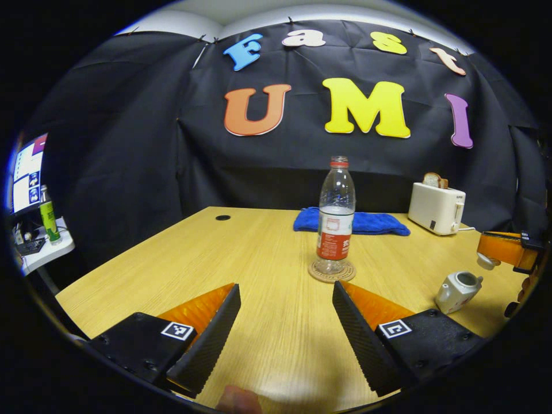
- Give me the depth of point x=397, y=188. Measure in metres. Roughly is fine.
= 0.60
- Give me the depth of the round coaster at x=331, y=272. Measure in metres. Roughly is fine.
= 0.29
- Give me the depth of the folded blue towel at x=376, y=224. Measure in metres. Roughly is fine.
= 0.48
